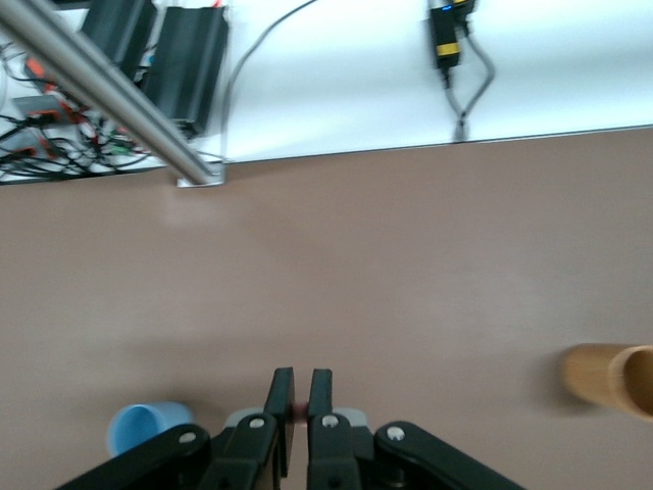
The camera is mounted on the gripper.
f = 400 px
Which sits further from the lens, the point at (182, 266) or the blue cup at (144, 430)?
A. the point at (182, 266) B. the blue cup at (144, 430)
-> A.
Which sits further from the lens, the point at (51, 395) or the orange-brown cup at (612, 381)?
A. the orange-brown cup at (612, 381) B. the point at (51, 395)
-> B.
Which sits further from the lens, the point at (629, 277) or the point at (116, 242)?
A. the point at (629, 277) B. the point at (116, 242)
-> B.
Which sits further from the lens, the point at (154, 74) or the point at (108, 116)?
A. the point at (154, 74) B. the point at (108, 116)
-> A.
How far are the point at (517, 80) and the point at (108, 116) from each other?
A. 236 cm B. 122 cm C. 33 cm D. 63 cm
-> D.
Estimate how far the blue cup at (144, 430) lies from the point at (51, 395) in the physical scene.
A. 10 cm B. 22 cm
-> B.
